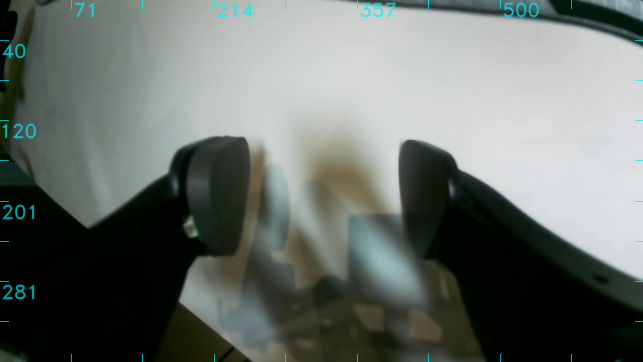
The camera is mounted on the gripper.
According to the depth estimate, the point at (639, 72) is 8.4cm from the camera.
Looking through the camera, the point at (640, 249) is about 8.6cm away.
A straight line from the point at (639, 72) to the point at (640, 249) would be 5.6cm long.
